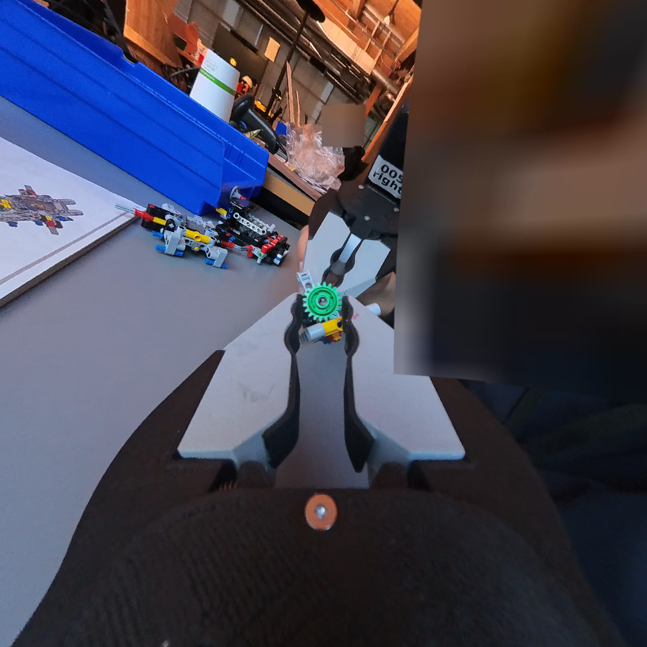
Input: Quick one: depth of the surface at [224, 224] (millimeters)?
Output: Approximately 378 millimeters.
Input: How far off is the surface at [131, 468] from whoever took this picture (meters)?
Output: Approximately 0.060 meters.
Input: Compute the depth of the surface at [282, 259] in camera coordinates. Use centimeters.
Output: Approximately 39.6 centimeters.
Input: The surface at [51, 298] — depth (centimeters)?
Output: Approximately 16.9 centimeters.
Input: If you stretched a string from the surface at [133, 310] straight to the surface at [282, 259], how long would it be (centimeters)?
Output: Approximately 22.9 centimeters.
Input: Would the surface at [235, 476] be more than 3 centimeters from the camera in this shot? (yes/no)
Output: Yes.
